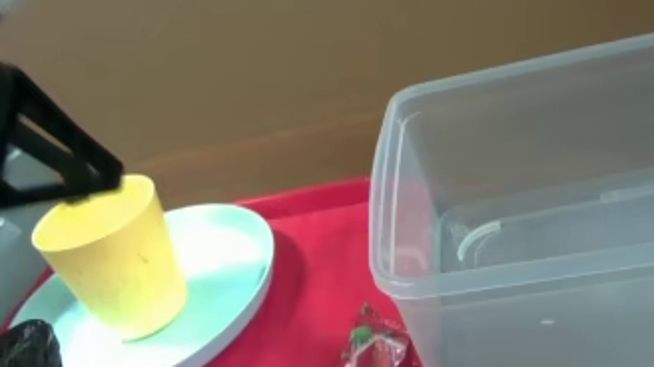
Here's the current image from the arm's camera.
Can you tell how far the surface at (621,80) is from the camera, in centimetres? 35.6 centimetres
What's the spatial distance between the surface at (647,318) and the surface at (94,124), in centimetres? 58.3 centimetres
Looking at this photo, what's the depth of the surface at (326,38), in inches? 23.7 inches
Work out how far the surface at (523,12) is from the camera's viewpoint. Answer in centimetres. 56.2 centimetres
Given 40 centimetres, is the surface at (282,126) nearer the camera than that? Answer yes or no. No
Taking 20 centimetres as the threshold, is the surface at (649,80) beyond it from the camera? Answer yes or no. Yes
